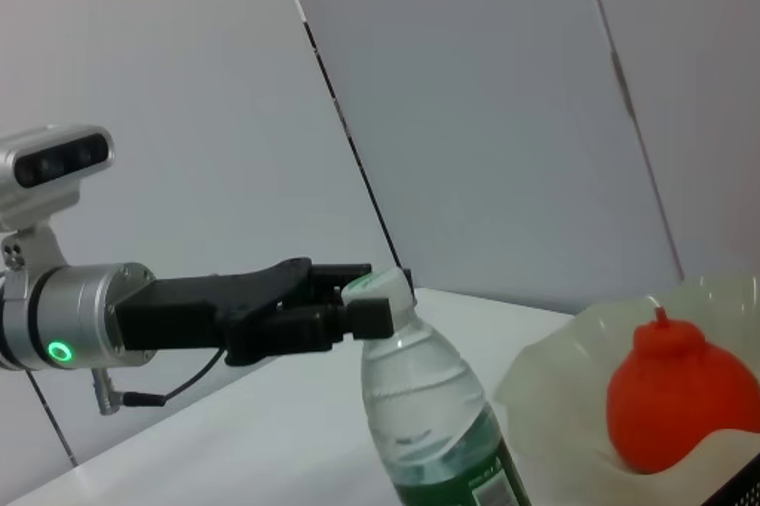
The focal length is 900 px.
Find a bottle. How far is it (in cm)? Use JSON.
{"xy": [432, 422], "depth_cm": 40.3}
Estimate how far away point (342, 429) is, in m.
0.737
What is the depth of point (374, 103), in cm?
91.6
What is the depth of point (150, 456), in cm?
84.3
